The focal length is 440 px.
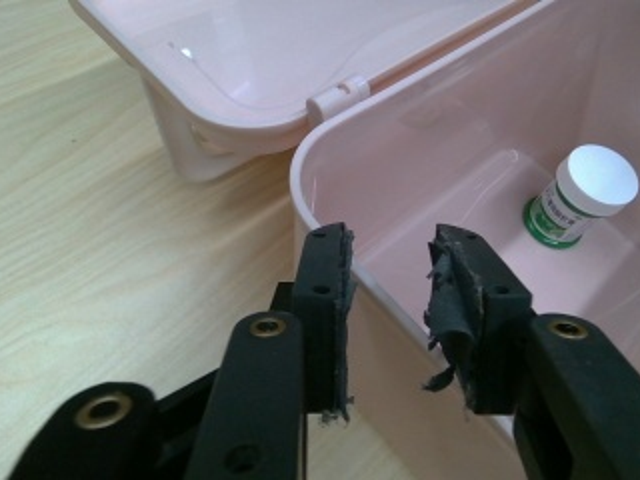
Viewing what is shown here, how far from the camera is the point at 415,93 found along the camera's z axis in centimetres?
15.2

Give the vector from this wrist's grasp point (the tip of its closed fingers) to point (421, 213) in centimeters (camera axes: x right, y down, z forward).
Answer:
(4.5, -2.4, 15.6)

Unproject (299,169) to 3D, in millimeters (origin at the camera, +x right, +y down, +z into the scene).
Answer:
(-5, -20, 121)

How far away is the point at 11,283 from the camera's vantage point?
23.1 centimetres

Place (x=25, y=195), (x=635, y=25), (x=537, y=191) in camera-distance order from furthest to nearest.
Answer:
(x=537, y=191) > (x=25, y=195) > (x=635, y=25)

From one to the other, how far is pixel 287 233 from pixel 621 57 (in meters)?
0.206

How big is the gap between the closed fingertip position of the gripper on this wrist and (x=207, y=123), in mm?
73

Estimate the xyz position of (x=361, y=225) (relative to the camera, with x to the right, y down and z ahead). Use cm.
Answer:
(2.1, -0.8, 22.0)

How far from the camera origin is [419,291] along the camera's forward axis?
24.5 cm

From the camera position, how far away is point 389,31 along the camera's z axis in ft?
0.646

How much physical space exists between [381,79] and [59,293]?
0.629 ft

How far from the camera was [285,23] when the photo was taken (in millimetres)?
212

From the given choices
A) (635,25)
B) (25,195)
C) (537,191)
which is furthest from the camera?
(537,191)

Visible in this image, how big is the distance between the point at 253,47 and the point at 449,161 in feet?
0.394

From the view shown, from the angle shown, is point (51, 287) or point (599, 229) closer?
point (51, 287)

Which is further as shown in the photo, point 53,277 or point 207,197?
point 207,197

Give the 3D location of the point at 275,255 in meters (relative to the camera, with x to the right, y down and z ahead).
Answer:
(-0.025, 0.008, 0.250)

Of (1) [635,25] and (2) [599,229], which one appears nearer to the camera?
(1) [635,25]

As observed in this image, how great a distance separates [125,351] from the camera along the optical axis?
219mm

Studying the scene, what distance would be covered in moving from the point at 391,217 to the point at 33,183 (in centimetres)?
20.5

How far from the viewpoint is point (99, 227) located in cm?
25.0

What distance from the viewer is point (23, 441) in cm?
19.9

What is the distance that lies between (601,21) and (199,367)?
268 mm

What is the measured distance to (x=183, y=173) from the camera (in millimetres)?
234

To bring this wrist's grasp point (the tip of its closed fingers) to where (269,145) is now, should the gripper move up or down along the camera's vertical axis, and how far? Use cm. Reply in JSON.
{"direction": "up", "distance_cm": 3.8}

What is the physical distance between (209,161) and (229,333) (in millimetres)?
91

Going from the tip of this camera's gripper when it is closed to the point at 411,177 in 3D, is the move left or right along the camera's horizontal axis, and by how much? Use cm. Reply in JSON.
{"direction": "right", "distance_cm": 2.8}
